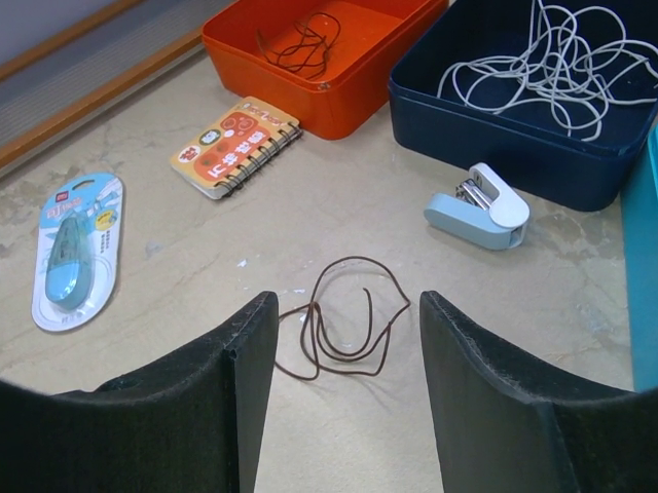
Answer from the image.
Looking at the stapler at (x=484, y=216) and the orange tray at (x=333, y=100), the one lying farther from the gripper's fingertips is the orange tray.
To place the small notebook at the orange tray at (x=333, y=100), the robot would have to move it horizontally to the right in the image.
